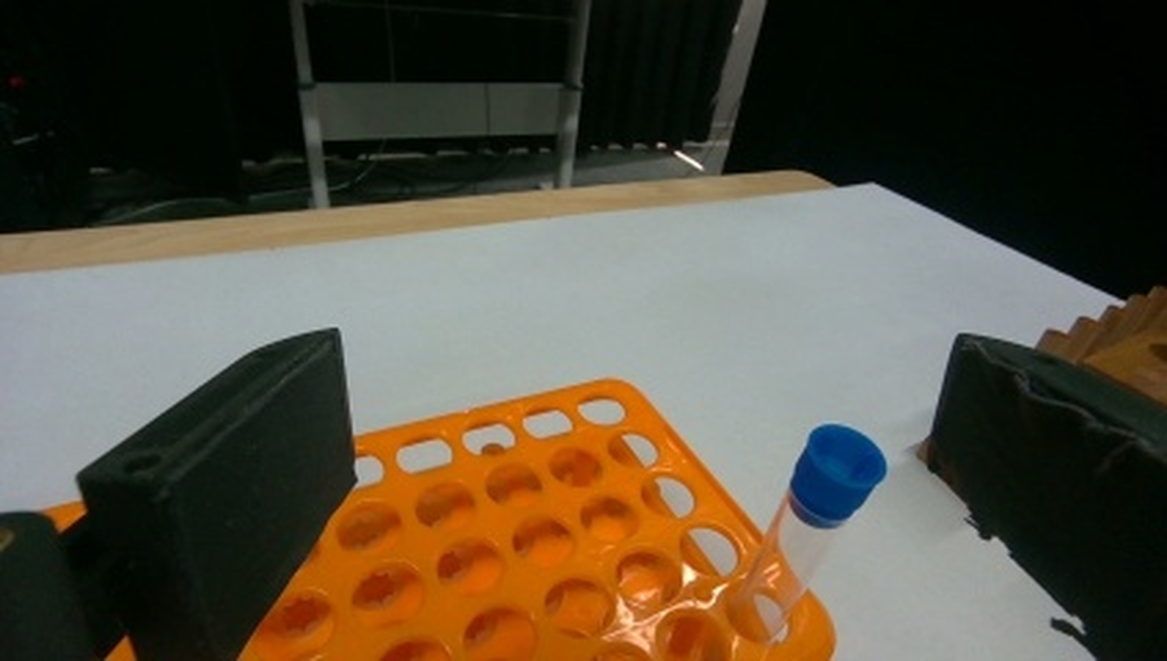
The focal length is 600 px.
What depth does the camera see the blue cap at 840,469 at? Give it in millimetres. 125 mm
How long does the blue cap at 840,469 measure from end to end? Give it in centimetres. 2.0 cm
